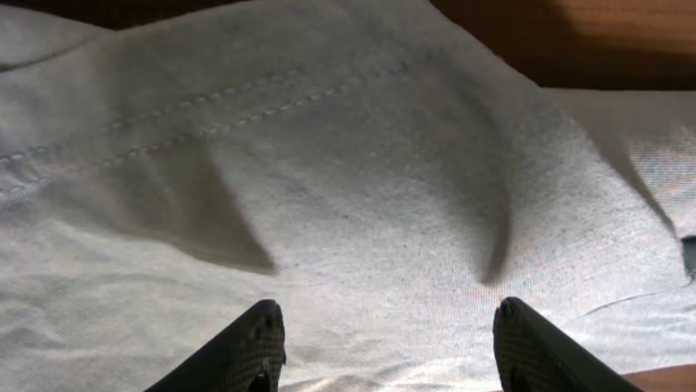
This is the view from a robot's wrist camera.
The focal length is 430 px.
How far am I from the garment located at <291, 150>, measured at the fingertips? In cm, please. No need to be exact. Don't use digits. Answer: Five centimetres
